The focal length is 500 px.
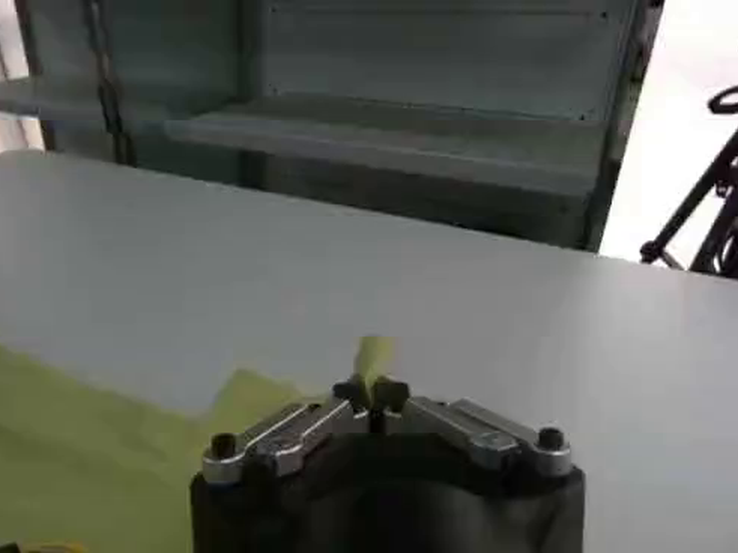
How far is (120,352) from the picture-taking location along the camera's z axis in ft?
0.916

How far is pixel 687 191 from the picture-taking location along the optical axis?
42.33 inches

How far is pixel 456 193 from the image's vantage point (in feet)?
3.979

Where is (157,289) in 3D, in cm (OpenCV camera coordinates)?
(-14.7, 0.9, 34.2)

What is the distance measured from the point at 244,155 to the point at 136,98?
0.392 meters

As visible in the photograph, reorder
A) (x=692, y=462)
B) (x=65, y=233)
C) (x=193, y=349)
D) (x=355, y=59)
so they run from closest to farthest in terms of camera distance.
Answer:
(x=692, y=462) → (x=193, y=349) → (x=65, y=233) → (x=355, y=59)

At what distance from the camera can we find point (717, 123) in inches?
39.72

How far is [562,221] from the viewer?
114.2cm

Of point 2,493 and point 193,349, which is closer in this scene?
point 2,493

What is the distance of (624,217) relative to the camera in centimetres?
113.8

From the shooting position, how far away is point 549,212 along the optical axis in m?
1.144

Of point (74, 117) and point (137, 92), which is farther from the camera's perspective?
point (74, 117)

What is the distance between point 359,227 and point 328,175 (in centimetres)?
93.6

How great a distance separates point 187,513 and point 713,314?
32.8cm

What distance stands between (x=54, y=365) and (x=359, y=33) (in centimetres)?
113.6

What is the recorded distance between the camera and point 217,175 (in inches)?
53.25

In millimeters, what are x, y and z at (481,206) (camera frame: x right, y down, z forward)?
(269, -166, 1203)
